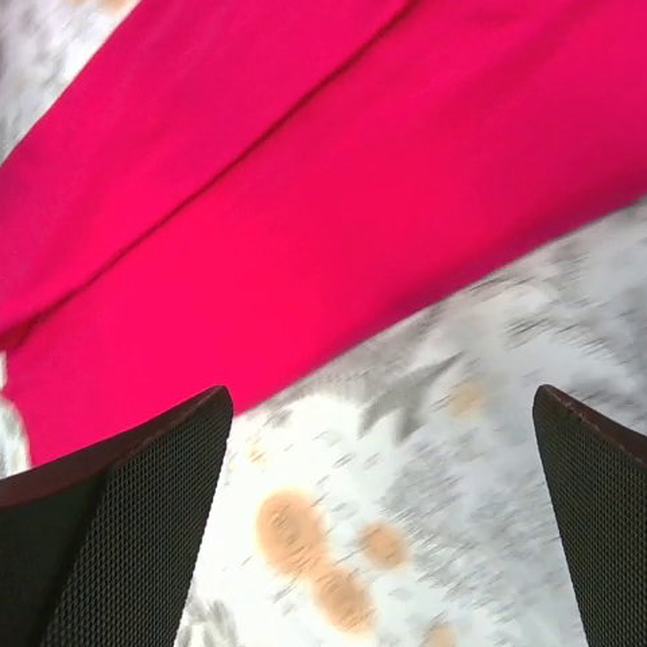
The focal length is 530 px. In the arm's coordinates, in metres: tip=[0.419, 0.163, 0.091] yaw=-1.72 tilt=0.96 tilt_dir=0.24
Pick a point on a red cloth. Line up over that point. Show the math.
Red cloth: pixel (260, 181)
Going straight down, the gripper lands at: (472, 374)
Error right in the image: about -0.103 m
Error up in the image: about 0.089 m
Image right, in the arm's axes = (cos(yaw), sin(yaw)) = (cos(-1.72), sin(-1.72)) = (-0.149, -0.989)
Image up, in the arm's axes = (-sin(yaw), cos(yaw)) = (0.989, -0.149)
Move = error right * image right + error up * image up = -0.103 * (-0.149, -0.989) + 0.089 * (0.989, -0.149) = (0.103, 0.089) m
Goal = tip + move = (0.419, 0.163) + (0.103, 0.089) = (0.522, 0.252) m
Length of the move = sqrt(0.103^2 + 0.089^2) = 0.136 m
Already lined up (within 0.02 m)? 0.136 >= 0.02, so no
